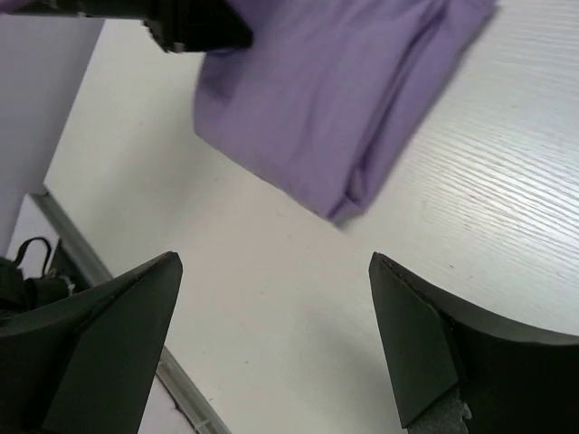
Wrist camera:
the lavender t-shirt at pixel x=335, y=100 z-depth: 288 mm
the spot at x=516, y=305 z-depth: 227 mm
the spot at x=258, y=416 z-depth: 329 mm
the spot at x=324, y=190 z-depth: 280 mm
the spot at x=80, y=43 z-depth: 661 mm
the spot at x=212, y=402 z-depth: 363 mm
